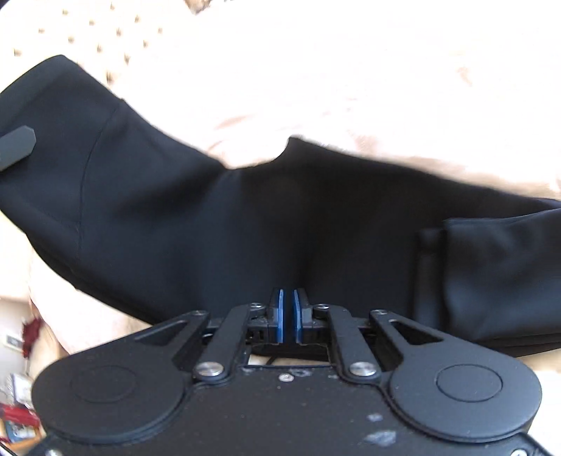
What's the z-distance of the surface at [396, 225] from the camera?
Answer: around 0.198 meters
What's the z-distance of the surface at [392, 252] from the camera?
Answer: around 0.190 meters
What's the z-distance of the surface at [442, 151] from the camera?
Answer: around 0.217 meters
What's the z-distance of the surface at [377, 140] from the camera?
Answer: around 0.256 meters
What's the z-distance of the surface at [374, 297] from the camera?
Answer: around 0.182 meters
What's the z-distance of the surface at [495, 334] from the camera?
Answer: around 0.127 meters
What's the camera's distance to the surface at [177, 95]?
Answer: around 0.562 meters
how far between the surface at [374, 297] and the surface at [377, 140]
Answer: around 0.167 meters
